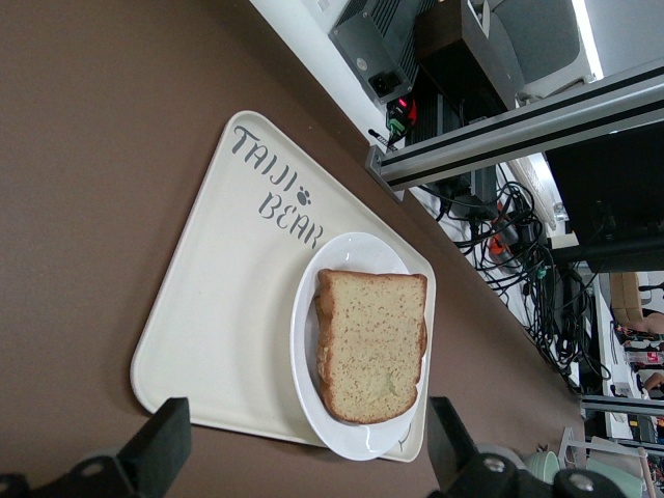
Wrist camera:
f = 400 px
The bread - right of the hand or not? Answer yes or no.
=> yes
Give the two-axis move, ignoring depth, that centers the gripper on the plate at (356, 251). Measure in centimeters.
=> right 3.2 centimetres, up 4.1 centimetres
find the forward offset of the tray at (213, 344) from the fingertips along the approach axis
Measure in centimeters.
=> roughly 14.4 centimetres
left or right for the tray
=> left
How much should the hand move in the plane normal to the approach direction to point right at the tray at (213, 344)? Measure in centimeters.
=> left 8.4 centimetres, down 2.1 centimetres
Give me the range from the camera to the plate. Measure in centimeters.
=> roughly 43.4 centimetres
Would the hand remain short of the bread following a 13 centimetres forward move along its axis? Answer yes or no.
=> yes
